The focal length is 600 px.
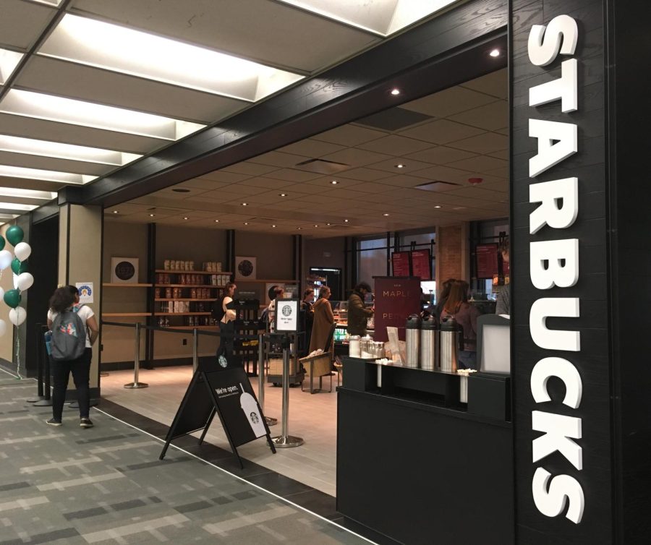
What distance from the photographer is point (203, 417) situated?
5555 mm

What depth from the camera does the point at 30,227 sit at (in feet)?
34.1

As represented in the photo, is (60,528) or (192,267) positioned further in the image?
(192,267)

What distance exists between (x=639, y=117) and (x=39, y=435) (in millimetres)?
5851

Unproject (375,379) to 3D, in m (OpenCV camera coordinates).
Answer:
(0.30, 0.63, 3.54)

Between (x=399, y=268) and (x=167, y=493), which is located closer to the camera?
(x=167, y=493)

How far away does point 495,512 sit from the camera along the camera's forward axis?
2725 millimetres

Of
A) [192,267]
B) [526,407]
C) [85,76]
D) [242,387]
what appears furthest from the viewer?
[192,267]

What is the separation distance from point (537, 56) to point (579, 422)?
4.69 ft

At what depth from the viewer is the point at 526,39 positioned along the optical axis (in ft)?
8.11

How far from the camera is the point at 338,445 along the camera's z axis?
3.70 metres

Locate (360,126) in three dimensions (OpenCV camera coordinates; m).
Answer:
(0.31, -1.28, 5.26)

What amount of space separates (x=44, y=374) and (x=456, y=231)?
7747 mm

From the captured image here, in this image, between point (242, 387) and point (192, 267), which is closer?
point (242, 387)

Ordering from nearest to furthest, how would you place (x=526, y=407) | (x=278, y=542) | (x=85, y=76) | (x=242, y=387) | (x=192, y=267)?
(x=526, y=407) → (x=278, y=542) → (x=85, y=76) → (x=242, y=387) → (x=192, y=267)

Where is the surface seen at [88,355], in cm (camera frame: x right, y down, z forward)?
(-250, 88, 634)

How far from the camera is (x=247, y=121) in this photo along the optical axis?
15.6ft

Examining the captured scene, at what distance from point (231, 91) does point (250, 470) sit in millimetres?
2912

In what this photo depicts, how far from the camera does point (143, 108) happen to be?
4668 millimetres

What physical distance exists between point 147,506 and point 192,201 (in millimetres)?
6046

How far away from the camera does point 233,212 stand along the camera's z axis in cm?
1027

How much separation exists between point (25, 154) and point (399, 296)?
5363mm

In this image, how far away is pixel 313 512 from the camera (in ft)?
12.5
